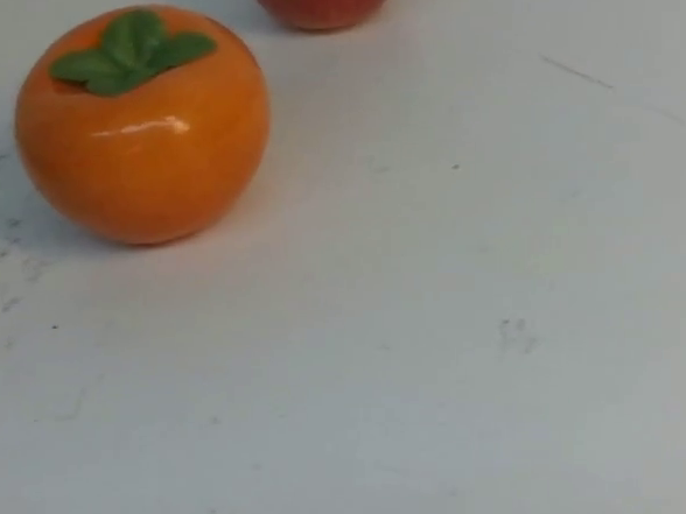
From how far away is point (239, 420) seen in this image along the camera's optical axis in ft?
1.007

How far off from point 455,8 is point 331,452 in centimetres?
26.1

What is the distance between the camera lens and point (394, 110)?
0.425 meters

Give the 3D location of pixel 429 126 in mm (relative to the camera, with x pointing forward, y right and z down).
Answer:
(412, 34, -51)

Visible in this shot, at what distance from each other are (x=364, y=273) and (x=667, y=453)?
12.0 cm

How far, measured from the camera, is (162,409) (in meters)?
0.315

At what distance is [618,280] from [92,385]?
6.48 inches

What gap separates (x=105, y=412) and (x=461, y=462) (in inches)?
4.24

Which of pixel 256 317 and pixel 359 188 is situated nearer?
pixel 256 317

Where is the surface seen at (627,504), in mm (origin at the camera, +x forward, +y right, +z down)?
(262, 72, 63)

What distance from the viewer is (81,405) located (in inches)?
12.71

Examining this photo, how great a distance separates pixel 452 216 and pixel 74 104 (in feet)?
0.417

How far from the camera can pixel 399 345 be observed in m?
0.319

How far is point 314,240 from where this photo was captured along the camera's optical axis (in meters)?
0.367

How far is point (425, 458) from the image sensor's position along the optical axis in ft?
0.933

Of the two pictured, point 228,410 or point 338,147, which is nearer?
point 228,410

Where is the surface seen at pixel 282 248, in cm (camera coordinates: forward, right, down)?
(36.6, -2.0, -0.3)

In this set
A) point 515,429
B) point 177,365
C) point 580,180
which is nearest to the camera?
point 515,429

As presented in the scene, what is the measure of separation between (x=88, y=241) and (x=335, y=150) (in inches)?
3.78

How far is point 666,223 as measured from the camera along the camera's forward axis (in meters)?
0.344

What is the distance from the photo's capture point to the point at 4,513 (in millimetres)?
295

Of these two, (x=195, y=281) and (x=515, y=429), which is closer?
(x=515, y=429)

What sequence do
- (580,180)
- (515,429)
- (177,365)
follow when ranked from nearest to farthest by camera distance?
1. (515,429)
2. (177,365)
3. (580,180)
